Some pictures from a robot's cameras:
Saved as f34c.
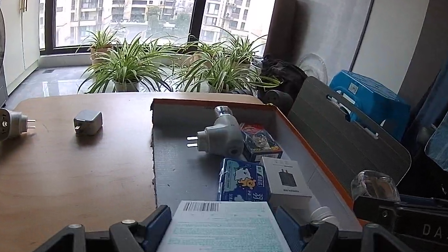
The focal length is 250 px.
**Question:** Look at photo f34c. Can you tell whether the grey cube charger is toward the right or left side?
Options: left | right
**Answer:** left

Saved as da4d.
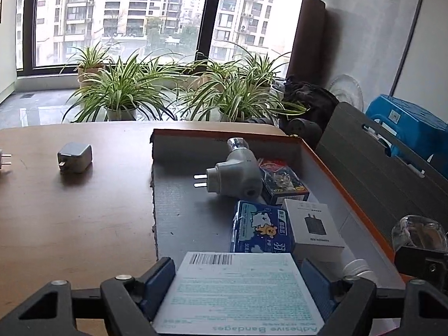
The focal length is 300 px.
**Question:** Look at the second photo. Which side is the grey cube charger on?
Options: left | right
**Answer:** left

